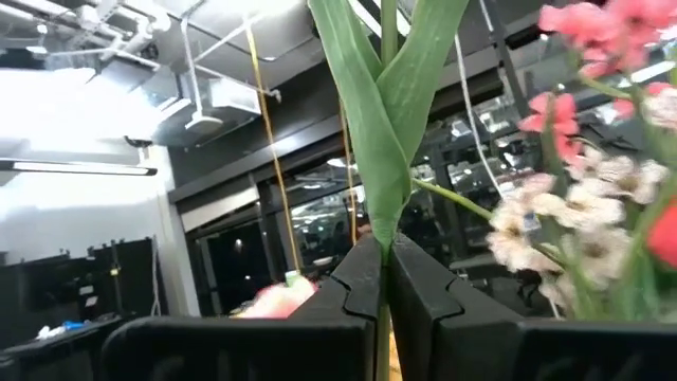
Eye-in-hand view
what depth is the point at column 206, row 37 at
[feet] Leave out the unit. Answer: 8.7
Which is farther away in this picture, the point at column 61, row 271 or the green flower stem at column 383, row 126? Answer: point at column 61, row 271
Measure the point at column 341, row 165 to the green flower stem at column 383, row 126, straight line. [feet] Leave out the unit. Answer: 11.3
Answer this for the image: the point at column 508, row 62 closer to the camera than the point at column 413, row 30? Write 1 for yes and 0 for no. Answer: 0
